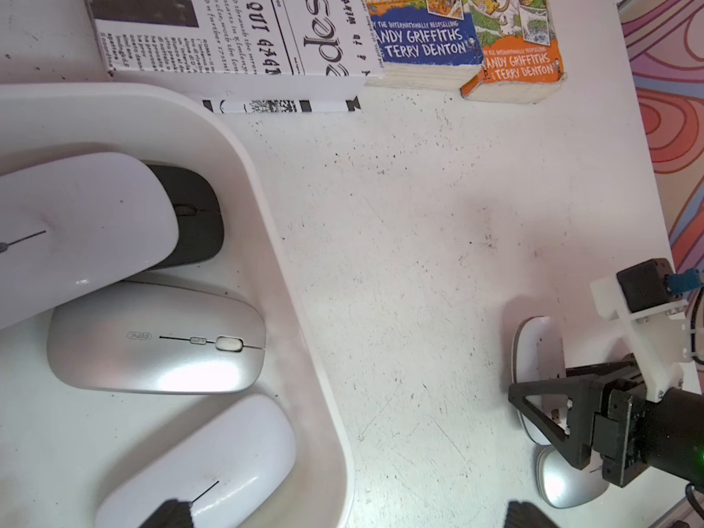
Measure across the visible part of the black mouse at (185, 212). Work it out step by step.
Real span ~ 5.5 cm
Edge pixels: (185, 168), (187, 264)
Span in pixels = sqrt((187 - 185)**2 + (264 - 168)**2) = 96 px
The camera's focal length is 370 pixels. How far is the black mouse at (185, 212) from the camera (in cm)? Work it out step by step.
Distance from the camera = focal length * real span / span in pixels = 370 * 5.5 / 96 = 21.2 cm
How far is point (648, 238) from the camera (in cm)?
52.2
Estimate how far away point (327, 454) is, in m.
0.228
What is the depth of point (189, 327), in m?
0.210
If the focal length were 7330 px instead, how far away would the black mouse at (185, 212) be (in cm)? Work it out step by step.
Distance from the camera = focal length * real span / span in pixels = 7330 * 5.5 / 96 = 419.9 cm
